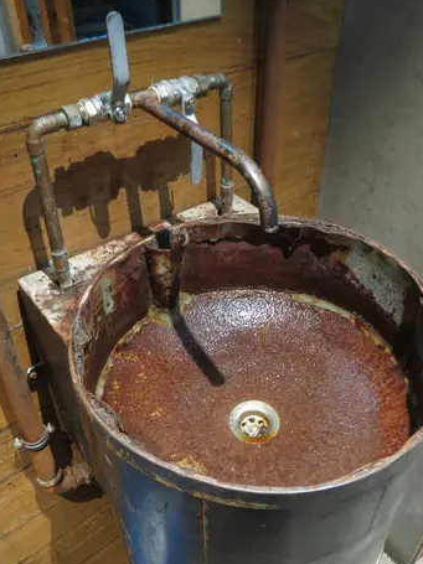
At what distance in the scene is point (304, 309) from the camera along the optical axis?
0.92m

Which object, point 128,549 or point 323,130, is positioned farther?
point 323,130

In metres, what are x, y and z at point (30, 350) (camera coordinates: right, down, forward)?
(-0.31, 0.12, 0.94)

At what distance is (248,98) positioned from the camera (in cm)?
98

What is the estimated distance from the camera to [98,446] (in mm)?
648

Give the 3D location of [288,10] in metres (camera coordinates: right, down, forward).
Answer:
(0.13, -0.46, 0.91)

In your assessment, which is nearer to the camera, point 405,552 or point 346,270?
point 346,270

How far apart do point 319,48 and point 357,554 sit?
84 centimetres

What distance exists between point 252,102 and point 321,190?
318 millimetres

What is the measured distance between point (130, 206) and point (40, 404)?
407 mm

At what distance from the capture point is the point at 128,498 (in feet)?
2.13

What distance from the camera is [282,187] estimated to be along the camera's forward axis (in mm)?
1131

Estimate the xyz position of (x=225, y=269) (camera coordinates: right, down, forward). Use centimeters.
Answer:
(2, -2, 91)

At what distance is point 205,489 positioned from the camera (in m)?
0.52

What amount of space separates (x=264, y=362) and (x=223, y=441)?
0.51ft

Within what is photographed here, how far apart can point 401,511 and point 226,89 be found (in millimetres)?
1157

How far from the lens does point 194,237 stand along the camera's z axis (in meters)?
0.85

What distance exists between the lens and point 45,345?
2.79 feet

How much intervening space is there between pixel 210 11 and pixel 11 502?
97 cm

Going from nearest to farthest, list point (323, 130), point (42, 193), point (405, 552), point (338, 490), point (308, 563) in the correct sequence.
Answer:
point (338, 490) < point (308, 563) < point (42, 193) < point (323, 130) < point (405, 552)

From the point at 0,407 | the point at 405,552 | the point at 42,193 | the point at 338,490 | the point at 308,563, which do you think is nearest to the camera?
the point at 338,490

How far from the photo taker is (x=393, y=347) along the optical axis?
830 mm
